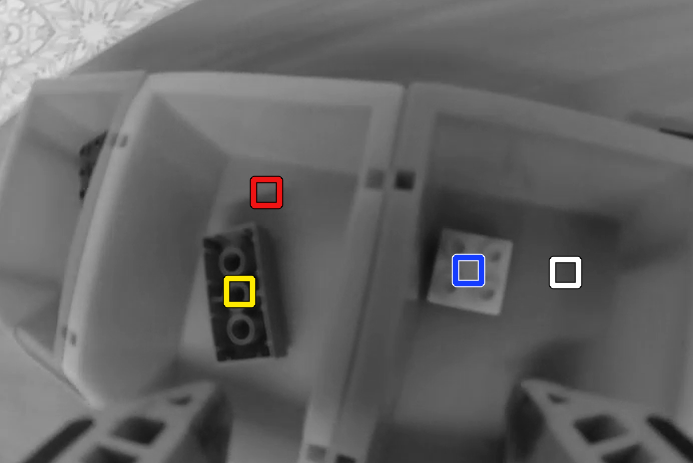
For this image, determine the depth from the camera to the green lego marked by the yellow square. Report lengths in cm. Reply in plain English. I'd estimate 18.8 centimeters.
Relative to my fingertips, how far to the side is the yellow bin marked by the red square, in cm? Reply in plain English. Looks like 5.8 centimeters to the left.
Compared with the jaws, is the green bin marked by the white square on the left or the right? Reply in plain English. Right, as far as I can tell.
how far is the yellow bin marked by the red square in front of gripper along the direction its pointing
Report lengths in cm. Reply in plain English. Around 14.0 centimeters forward.
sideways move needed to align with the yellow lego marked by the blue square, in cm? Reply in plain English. Estimate: 3.8 centimeters to the right.
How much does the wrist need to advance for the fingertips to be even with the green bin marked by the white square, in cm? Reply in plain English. About 8.8 centimeters, forward only.
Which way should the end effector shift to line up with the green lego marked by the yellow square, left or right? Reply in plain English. The answer is left.
